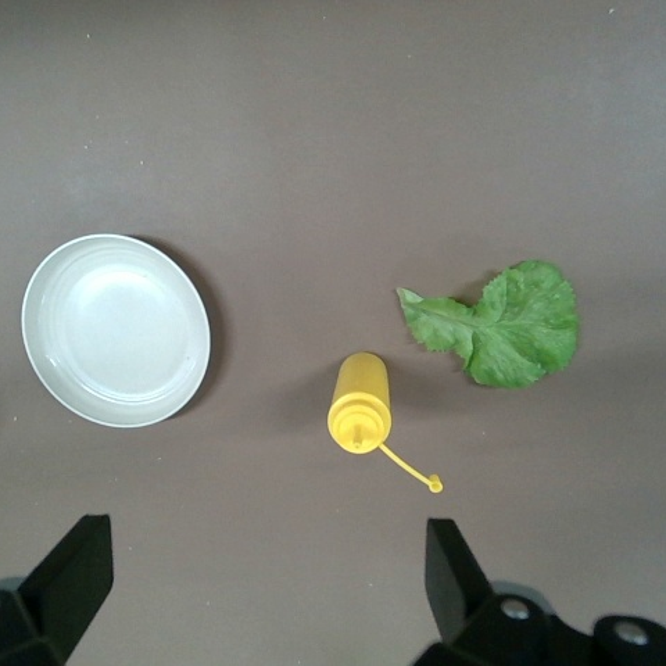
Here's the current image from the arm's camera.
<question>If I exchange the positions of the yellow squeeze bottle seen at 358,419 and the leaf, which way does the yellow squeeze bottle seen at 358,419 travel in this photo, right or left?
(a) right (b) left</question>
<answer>(a) right</answer>
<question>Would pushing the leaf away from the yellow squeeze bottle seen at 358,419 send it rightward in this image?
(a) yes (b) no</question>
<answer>(a) yes</answer>
